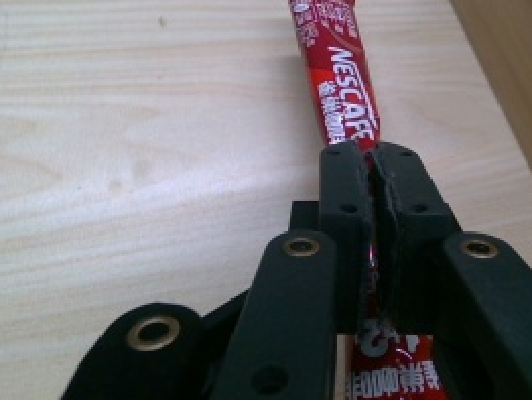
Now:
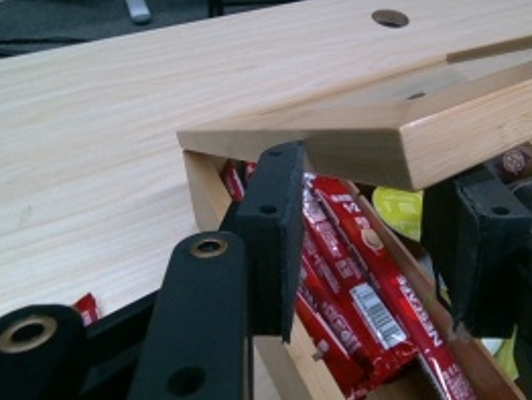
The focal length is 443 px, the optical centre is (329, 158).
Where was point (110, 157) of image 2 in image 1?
out of view
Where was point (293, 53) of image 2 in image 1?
out of view
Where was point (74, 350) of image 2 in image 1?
on the gripper
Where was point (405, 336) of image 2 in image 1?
out of view
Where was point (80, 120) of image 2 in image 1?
out of view
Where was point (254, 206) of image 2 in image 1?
on the gripper
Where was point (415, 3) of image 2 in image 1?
out of view
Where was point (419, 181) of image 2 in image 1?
moved
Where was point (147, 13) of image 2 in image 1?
out of view
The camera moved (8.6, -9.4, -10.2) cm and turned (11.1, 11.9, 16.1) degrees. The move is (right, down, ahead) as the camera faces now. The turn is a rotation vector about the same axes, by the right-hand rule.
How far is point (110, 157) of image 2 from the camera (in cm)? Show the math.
In image 1: out of view, so can't triangulate
Estimated depth ≈ 36.3 cm
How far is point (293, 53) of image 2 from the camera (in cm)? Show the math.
In image 1: out of view, so can't triangulate
Estimated depth ≈ 50.2 cm
